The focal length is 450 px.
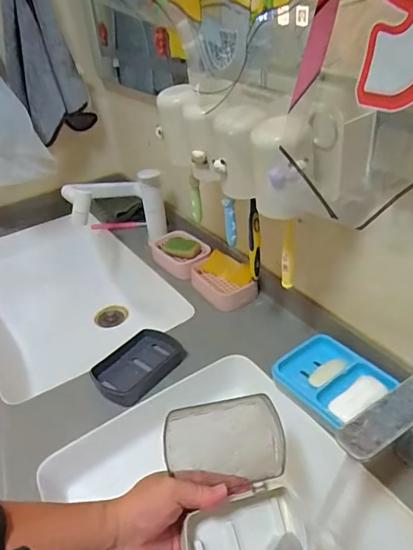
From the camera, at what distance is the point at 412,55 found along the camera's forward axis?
353 millimetres

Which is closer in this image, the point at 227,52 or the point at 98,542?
the point at 98,542

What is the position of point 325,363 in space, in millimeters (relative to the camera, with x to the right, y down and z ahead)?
(175, 130, 662)

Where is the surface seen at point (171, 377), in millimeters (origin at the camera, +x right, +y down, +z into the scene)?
(-54, 160, 702)

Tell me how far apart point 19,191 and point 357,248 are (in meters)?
0.856

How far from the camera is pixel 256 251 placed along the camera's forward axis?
0.649 m

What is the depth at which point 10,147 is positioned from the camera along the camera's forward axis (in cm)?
92.7

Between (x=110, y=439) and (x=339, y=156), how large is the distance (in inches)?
18.91

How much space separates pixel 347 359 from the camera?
2.161 ft

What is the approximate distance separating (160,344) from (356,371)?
0.306 metres

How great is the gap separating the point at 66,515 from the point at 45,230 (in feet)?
2.617

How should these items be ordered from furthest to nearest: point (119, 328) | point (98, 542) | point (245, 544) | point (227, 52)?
point (119, 328) > point (227, 52) > point (245, 544) > point (98, 542)

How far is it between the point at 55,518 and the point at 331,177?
1.447 feet

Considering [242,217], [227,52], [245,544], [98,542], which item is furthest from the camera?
[242,217]

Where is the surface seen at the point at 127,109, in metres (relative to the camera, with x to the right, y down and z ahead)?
(-0.181, -0.378, 1.021)

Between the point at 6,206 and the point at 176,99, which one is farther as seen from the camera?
the point at 6,206

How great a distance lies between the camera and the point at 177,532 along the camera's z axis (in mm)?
479

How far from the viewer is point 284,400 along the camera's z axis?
66.9 centimetres

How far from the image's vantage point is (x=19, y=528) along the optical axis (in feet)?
1.268

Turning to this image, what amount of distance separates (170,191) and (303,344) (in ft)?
1.701

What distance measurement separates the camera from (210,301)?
837 millimetres

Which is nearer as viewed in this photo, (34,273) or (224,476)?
(224,476)

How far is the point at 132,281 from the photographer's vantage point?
1.076m
